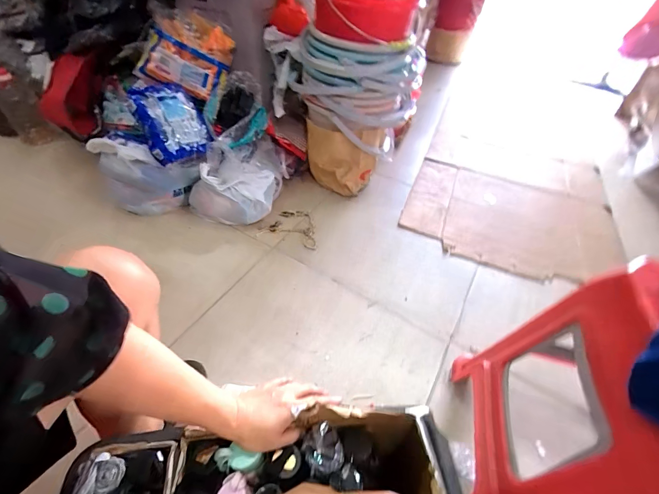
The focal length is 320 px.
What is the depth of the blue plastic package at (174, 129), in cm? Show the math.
Endpoints: (152, 84), (186, 161)
True size ≈ 26.1 cm
Size in pixels = √((186 − 152)² + (161 − 84)²) = 84 px
Depth = focal length × true size ÷ size in pixels = 320 × 26.1 ÷ 84 = 99.4 cm
